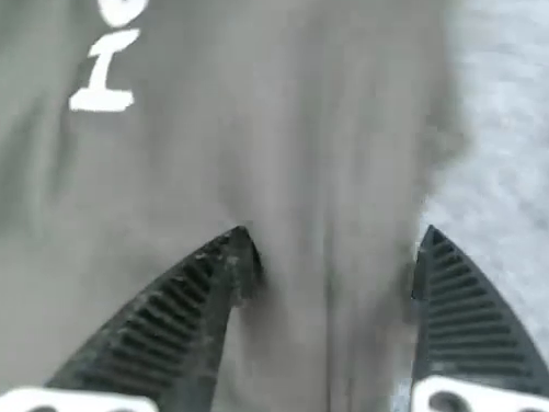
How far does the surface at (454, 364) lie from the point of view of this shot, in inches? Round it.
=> 3 inches
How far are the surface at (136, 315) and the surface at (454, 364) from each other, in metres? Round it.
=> 0.06 metres
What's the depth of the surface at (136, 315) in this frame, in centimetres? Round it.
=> 10 centimetres
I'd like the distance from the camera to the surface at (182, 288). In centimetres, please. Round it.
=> 11 centimetres
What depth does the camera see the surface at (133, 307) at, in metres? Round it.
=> 0.10 metres
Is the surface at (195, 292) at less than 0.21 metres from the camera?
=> Yes
